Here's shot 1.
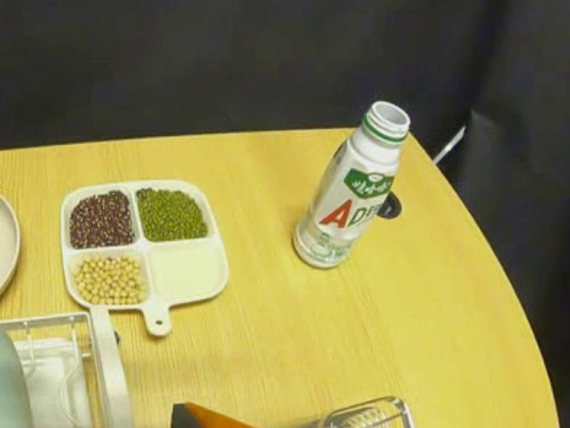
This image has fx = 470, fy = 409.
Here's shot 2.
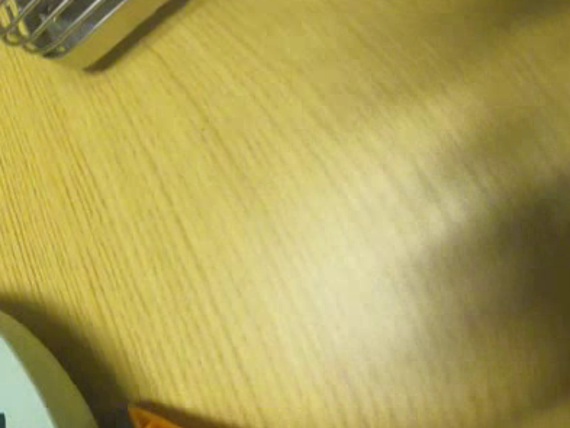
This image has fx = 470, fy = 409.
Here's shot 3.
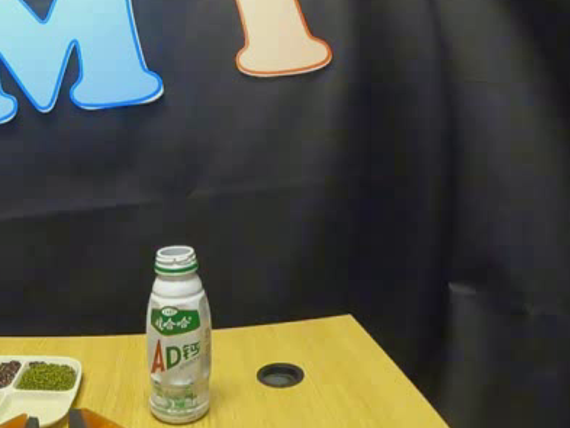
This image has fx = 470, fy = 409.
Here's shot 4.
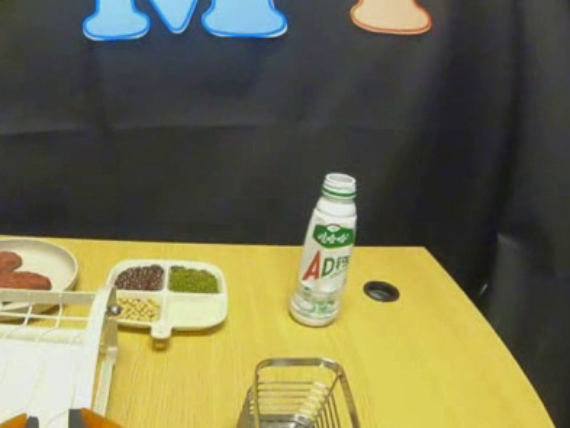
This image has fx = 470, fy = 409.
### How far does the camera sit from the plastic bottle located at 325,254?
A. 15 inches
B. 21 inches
B

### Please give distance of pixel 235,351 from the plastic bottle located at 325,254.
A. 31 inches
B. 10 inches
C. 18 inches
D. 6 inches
D

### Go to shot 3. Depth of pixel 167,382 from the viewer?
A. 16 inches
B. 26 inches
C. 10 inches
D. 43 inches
A

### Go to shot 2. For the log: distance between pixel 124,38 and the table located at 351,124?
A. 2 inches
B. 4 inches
B

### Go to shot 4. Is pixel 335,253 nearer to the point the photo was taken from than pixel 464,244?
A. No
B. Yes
B

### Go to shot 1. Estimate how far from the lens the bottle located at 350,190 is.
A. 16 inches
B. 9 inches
A

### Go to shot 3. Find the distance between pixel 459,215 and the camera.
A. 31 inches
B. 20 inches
A

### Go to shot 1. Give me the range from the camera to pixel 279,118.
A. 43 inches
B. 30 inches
B

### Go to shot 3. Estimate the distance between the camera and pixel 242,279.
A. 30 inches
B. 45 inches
A

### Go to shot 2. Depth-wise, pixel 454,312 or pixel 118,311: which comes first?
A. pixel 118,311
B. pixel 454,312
B

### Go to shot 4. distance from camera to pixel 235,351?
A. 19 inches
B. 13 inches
A

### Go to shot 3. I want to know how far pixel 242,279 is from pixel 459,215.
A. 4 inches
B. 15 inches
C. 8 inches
B

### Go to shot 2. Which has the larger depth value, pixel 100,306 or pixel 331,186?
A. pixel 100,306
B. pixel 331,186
A

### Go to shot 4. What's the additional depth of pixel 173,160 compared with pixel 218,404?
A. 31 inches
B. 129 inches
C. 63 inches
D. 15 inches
D

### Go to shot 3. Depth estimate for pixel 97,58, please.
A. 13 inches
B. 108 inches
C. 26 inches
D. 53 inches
C

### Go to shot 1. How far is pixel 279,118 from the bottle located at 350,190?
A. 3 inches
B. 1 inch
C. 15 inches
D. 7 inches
C

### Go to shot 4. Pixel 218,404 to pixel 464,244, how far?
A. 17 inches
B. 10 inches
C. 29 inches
C

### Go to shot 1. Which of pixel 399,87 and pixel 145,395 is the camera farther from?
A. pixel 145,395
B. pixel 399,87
B

